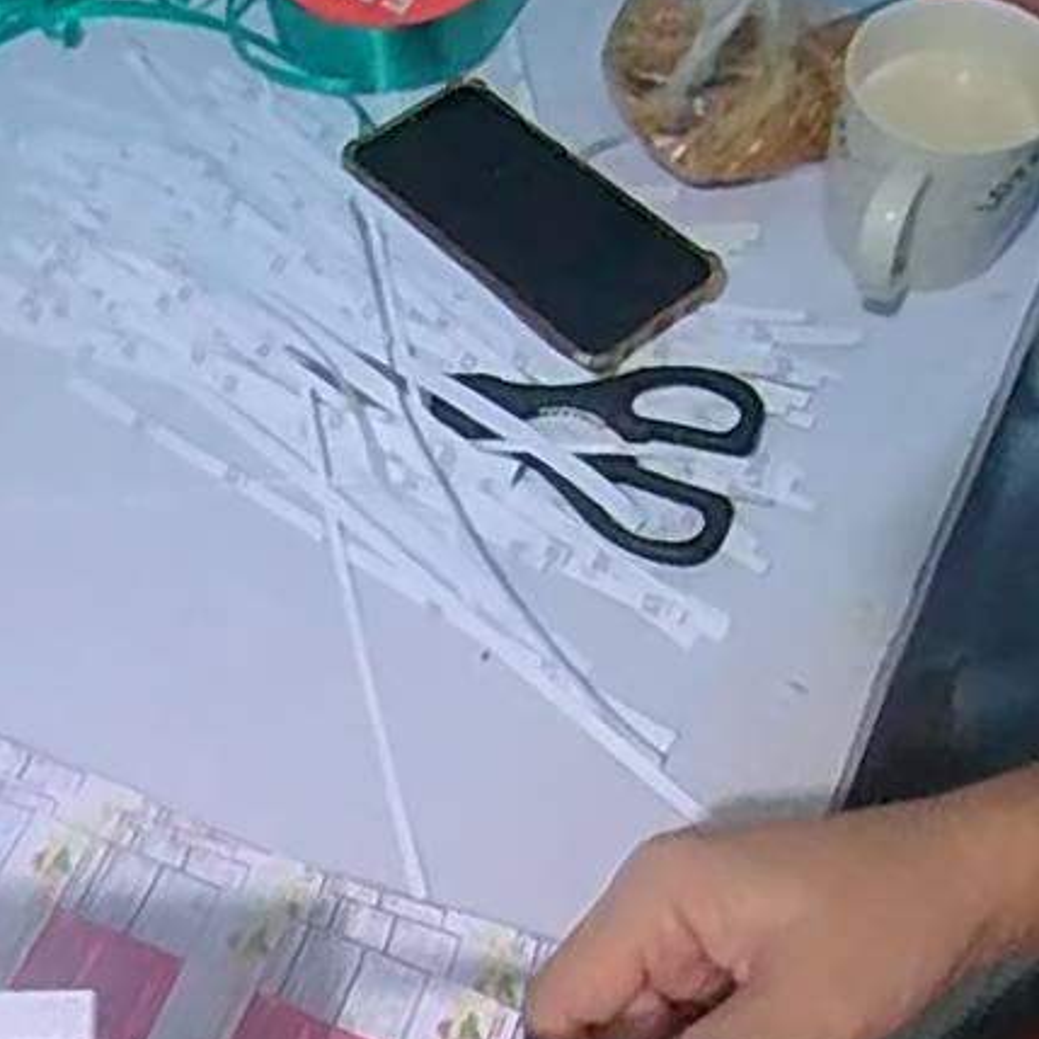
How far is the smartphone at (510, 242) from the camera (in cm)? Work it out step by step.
Opposite edges: (390, 120), (670, 327)
Physical size across the line of sight ~ 15.0 cm
Size in the image = sqrt((670 - 390)**2 + (327 - 120)**2) = 348 px
Focal length ~ 1370 px
Distance from the camera = focal length * physical size / size in the image = 1370 * 15.0 / 348 = 59.1 cm
